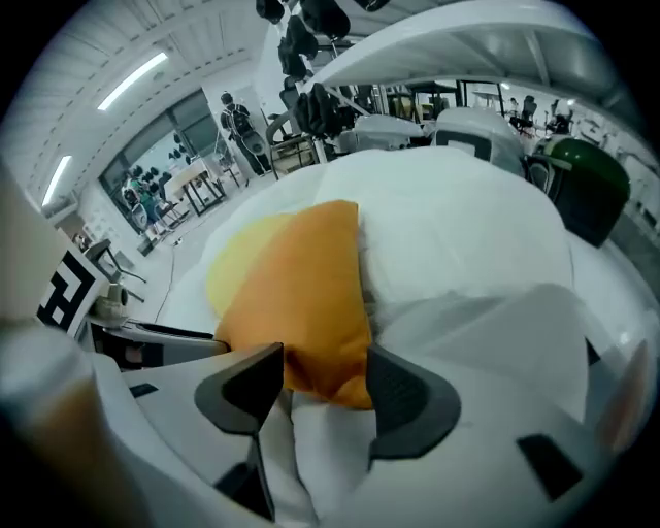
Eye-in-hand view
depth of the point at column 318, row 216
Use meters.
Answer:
0.244 m
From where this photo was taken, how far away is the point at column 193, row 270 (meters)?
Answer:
0.412 m
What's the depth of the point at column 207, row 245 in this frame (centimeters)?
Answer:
49.2 cm
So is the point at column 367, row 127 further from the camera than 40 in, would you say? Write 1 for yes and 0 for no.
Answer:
0
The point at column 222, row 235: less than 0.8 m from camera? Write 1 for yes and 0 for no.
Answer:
1
